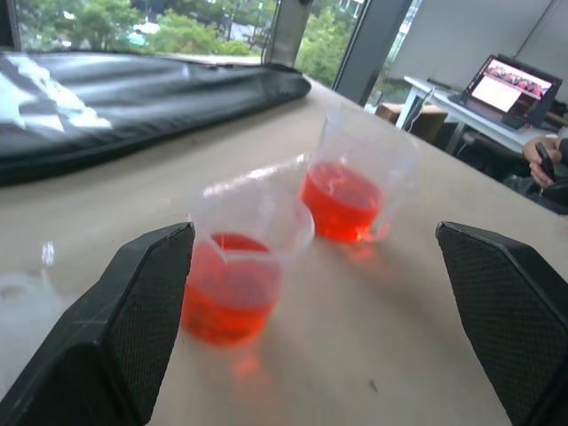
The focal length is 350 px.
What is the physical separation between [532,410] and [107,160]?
32.6 centimetres

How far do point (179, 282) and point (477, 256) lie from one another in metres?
0.072

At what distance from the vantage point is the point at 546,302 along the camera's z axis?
0.064 m

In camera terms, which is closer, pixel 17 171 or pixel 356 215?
pixel 17 171

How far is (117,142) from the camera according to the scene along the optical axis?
0.311 metres

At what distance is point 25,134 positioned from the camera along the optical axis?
26.8 cm

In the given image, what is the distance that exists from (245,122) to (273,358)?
0.324 m

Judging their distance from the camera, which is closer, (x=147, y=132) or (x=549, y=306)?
(x=549, y=306)

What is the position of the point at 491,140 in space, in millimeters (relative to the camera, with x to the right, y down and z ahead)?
(596, -228, 1039)

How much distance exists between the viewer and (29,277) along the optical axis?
0.196 meters

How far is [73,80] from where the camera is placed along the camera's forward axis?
360 mm

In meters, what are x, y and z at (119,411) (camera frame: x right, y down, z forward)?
(-0.030, 0.034, 0.062)

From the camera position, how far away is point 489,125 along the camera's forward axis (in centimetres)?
108.2

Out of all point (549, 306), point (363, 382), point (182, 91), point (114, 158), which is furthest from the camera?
point (182, 91)

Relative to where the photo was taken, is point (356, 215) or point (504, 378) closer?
point (504, 378)

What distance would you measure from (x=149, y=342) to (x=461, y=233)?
7.9cm

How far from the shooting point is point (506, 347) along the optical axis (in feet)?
0.239

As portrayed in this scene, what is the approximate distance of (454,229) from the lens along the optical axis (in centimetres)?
9.6

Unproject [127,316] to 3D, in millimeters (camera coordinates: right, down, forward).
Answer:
(-28, 17, 63)

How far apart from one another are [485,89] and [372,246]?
1.212 m

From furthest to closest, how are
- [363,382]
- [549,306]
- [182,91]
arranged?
1. [182,91]
2. [363,382]
3. [549,306]

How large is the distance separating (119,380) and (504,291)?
0.251 ft

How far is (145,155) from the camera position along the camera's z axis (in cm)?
32.4
